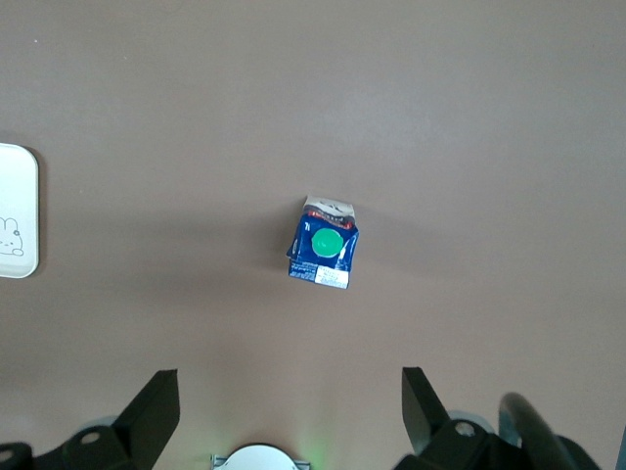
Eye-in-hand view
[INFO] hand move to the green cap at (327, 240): 2.7cm to the right, 2.4cm up, 27.1cm forward
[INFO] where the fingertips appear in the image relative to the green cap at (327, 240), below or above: below
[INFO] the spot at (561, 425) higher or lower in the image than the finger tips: lower
